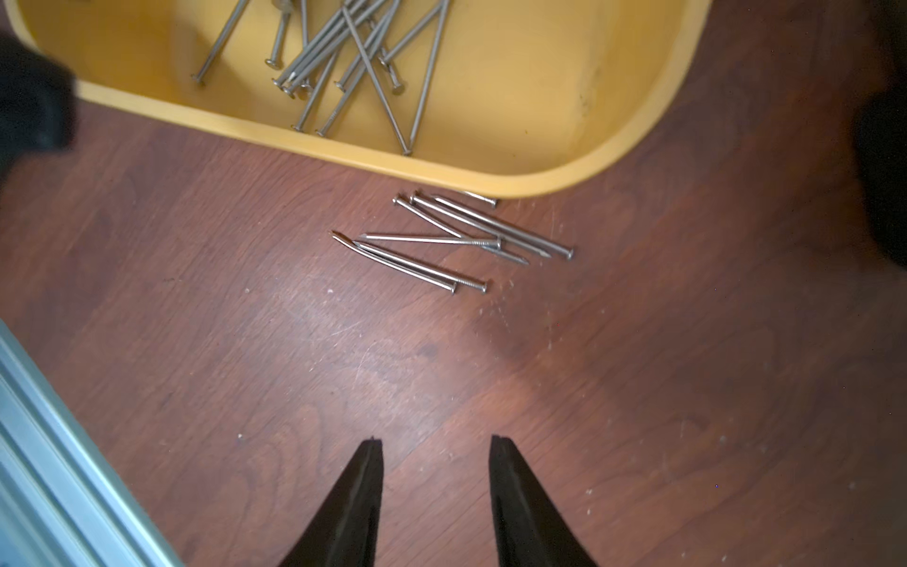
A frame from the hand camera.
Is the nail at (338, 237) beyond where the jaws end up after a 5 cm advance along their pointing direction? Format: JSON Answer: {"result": true}
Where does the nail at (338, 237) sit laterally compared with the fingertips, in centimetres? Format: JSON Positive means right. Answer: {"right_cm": -5.5}
